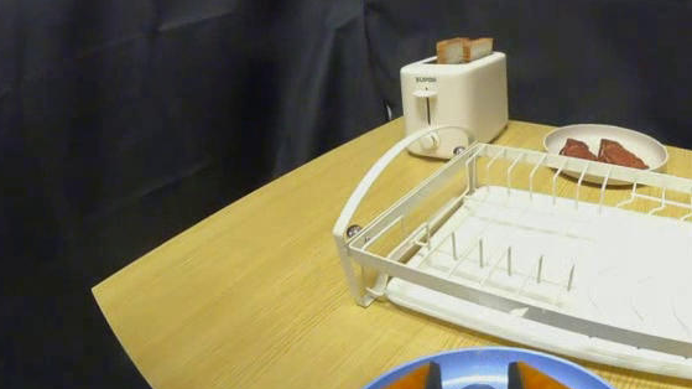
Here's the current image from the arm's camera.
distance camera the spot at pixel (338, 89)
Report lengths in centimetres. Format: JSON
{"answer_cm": 94.2}
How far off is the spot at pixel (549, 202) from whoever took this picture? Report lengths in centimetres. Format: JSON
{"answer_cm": 42.5}
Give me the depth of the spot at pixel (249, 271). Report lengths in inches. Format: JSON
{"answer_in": 16.9}
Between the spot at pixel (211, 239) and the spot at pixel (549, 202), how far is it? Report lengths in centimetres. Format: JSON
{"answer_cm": 43.0}
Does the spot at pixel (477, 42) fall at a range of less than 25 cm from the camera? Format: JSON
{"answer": false}
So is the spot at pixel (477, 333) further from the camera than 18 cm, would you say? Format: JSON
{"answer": true}
